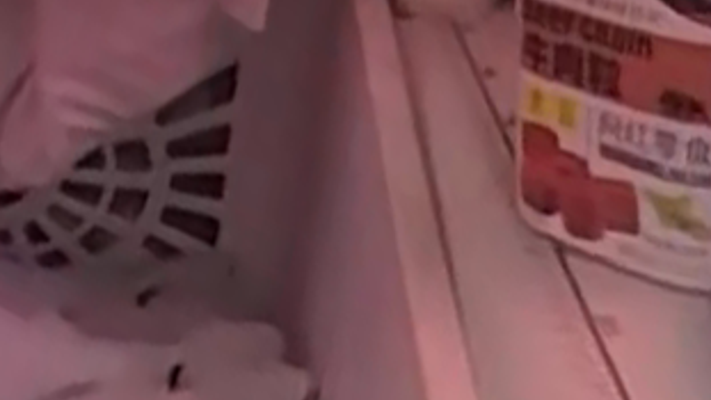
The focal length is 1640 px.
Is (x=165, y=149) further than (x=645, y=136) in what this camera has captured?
Yes

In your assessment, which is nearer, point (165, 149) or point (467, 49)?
point (467, 49)

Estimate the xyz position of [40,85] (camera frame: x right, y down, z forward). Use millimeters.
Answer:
(-129, -47, 691)

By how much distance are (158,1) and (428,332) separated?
0.219m

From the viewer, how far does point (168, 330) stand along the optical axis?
30.18 inches

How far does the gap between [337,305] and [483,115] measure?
113mm

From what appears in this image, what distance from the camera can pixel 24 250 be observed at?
2.875 ft

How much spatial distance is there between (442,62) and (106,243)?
11.10 inches

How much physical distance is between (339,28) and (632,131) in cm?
24.6

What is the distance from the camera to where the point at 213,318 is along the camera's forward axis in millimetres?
765

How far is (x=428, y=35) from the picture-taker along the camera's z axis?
0.681 meters

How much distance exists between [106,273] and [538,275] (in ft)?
1.329

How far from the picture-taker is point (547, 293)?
503mm

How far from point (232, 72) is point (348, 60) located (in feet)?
0.542

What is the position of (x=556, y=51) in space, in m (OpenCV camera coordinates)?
(0.060, -0.044, 0.486)

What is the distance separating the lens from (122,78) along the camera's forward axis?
68.4cm

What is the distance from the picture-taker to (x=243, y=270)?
2.885ft

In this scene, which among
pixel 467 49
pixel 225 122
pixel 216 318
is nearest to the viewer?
pixel 467 49

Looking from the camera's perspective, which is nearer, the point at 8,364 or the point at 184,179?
the point at 8,364

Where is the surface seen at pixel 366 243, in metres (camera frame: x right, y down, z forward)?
(0.004, 0.016, 0.624)

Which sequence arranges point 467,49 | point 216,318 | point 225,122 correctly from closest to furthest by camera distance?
1. point 467,49
2. point 216,318
3. point 225,122

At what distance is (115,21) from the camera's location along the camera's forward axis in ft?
2.190

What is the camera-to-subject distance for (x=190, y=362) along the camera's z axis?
73.5 cm
